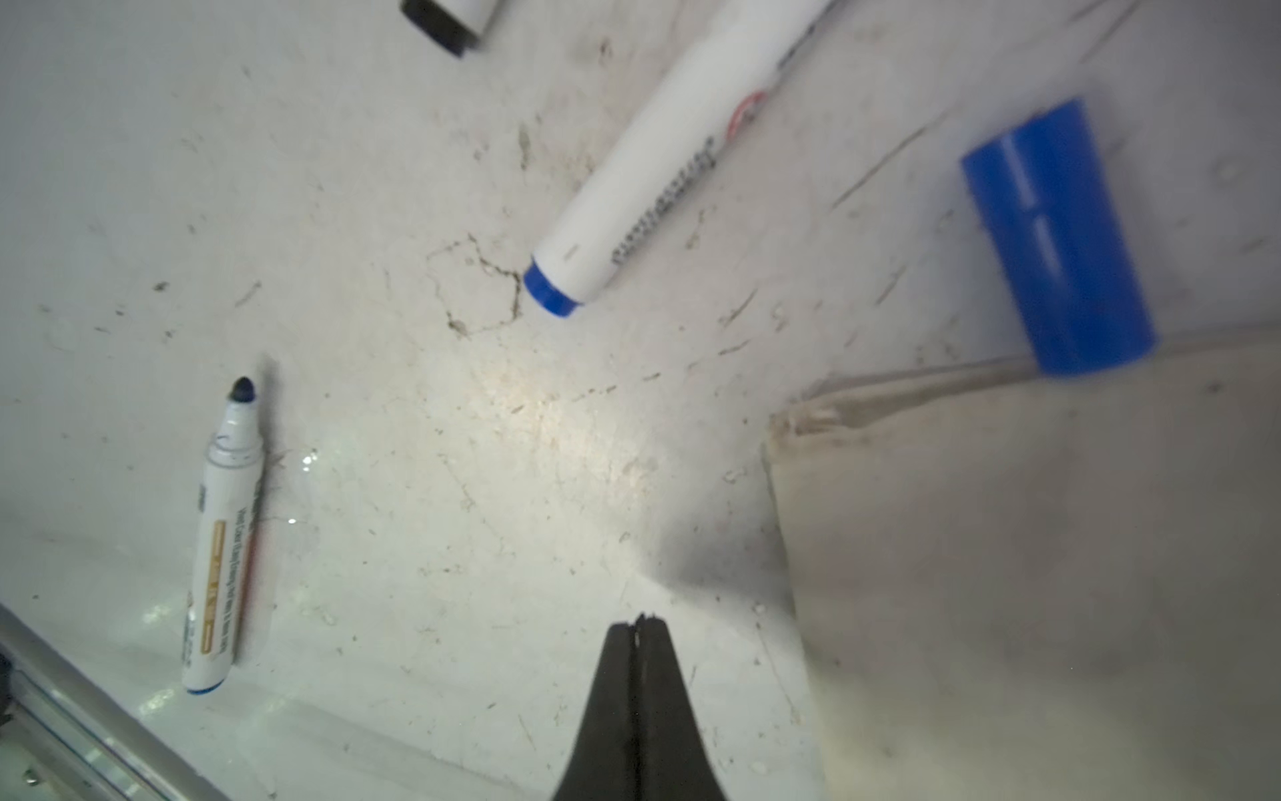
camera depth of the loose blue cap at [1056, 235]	6 cm
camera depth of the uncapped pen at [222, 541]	14 cm
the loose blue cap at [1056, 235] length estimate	4 cm
